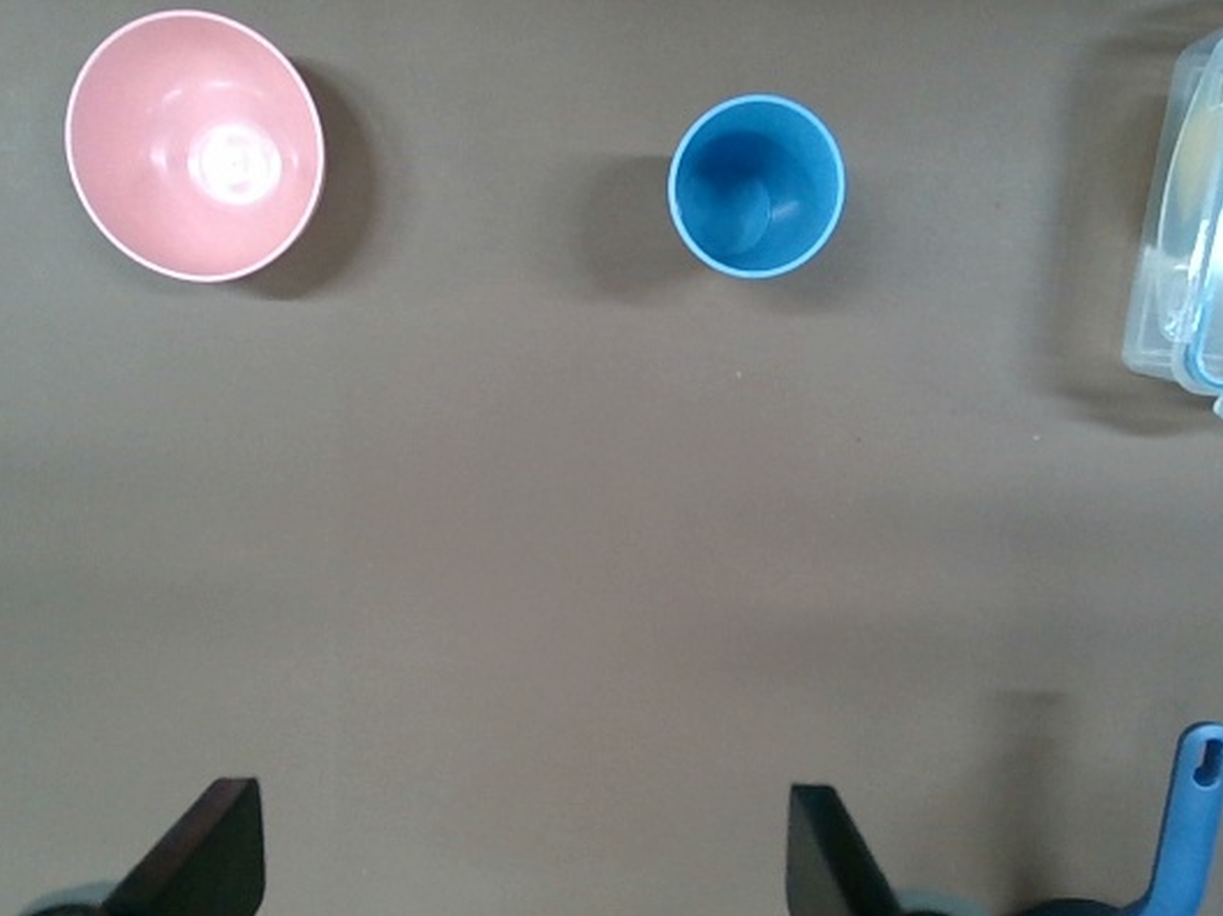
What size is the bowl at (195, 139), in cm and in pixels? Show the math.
Physical span ≈ 13.5 cm
Edge pixels: (105, 234), (283, 56)
Span in the image = sqrt((283 - 105)^2 + (234 - 56)^2) = 252 px
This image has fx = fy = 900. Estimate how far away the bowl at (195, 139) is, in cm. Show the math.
Depth = focal length * physical span / span in the image = 900 * 13.5 / 252 = 48.2 cm
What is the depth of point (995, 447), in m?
0.548
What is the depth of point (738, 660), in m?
0.575
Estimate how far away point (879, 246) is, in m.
0.525
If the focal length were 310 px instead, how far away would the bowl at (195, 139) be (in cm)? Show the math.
Depth = focal length * physical span / span in the image = 310 * 13.5 / 252 = 16.6 cm
